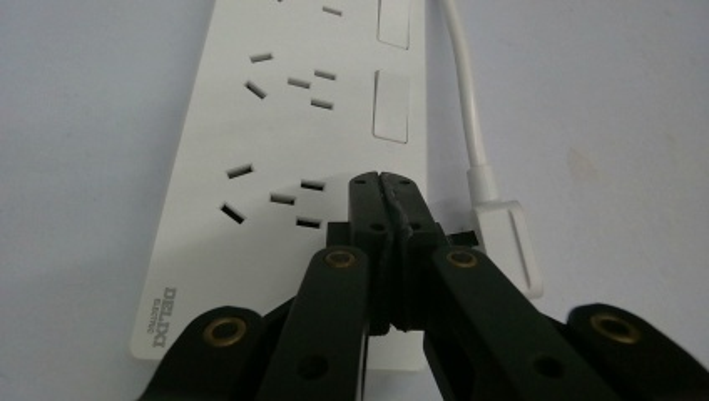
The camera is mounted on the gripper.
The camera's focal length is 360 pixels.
<question>How much distance lies between the power strip at [291, 142] and the spot at pixel [443, 82], point to point in meters?</question>
<answer>0.100</answer>
<question>Quick one: depth of the spot at pixel [74, 239] in meters?</question>
<answer>0.117</answer>
<question>What's the distance between the spot at pixel [572, 174] and the spot at pixel [435, 109] in meters?</question>
<answer>0.086</answer>
